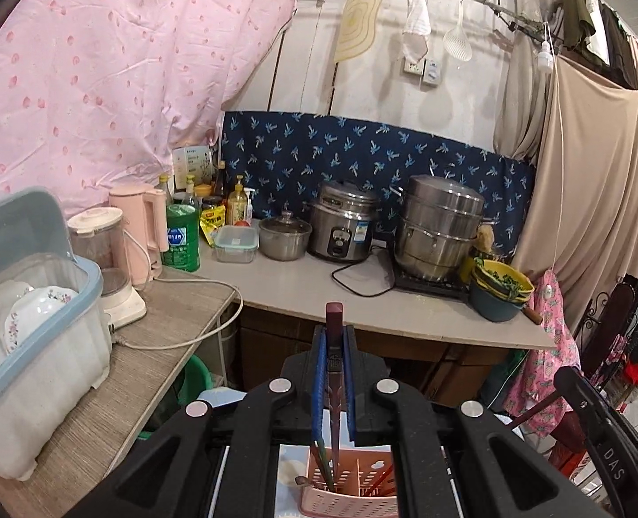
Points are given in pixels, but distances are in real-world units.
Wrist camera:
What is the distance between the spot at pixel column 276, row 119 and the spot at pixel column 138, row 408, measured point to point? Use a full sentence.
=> Measured in 3D, the distance from the spot at pixel column 276, row 119 to the spot at pixel column 138, row 408 is 44 inches.
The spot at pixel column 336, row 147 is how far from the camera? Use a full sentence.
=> The spot at pixel column 336, row 147 appears at a camera distance of 42 inches.
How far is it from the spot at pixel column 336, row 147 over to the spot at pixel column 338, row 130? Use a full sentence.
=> Between the spot at pixel column 336, row 147 and the spot at pixel column 338, row 130, the distance is 3 inches.
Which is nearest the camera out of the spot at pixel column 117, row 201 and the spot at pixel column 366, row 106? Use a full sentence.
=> Of the spot at pixel column 117, row 201 and the spot at pixel column 366, row 106, nearest the camera position is the spot at pixel column 117, row 201.
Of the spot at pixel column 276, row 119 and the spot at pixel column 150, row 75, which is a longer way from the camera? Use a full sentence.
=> Of the spot at pixel column 276, row 119 and the spot at pixel column 150, row 75, the camera is farther from the spot at pixel column 276, row 119.
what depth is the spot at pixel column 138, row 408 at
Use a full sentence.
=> The picture puts the spot at pixel column 138, row 408 at a depth of 12 inches.
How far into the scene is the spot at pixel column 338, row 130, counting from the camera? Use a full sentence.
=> The spot at pixel column 338, row 130 is at a depth of 41 inches.
